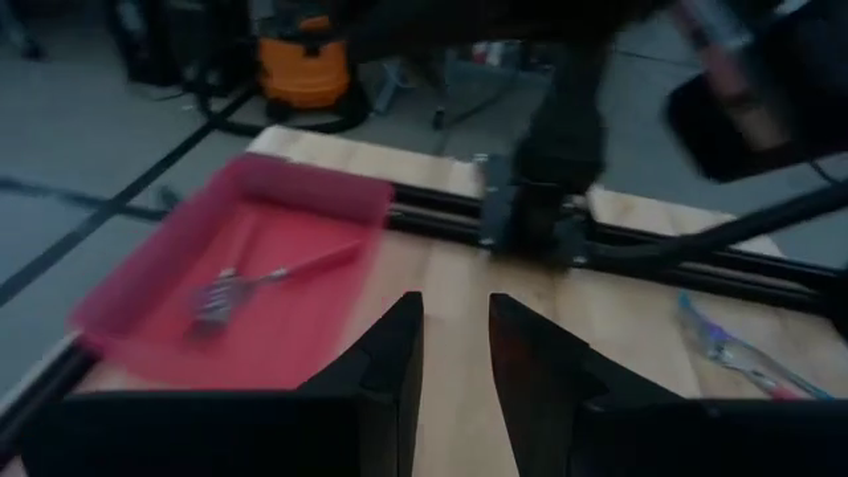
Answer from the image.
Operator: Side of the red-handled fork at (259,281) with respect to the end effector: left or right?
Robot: Left
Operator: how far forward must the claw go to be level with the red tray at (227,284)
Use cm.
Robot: 27.3cm
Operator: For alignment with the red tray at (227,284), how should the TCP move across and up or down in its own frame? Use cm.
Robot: 20.2cm left; 12.1cm down
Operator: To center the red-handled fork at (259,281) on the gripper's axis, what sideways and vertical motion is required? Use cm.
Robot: 17.6cm left; 12.4cm down
